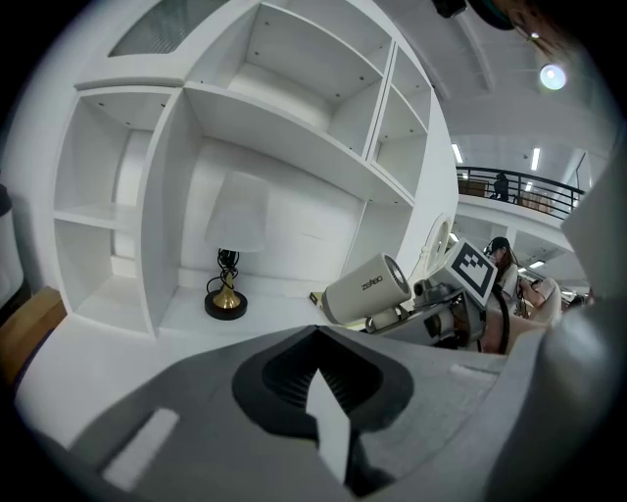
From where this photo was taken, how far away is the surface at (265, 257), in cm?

Maybe 53.8 cm.

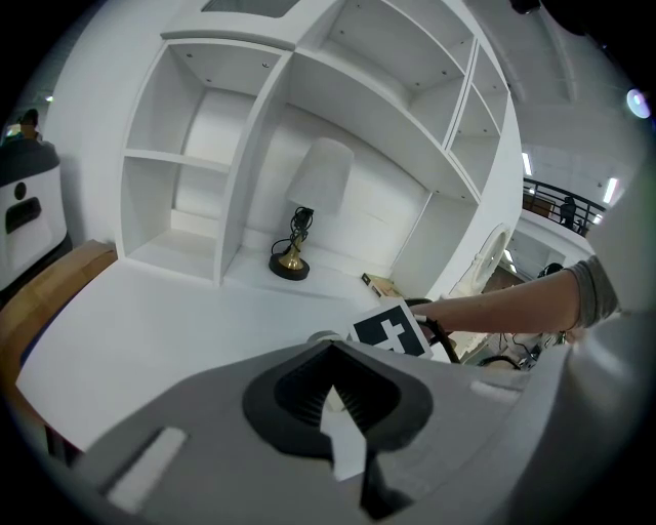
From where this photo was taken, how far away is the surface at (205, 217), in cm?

Maybe 42.3 cm.

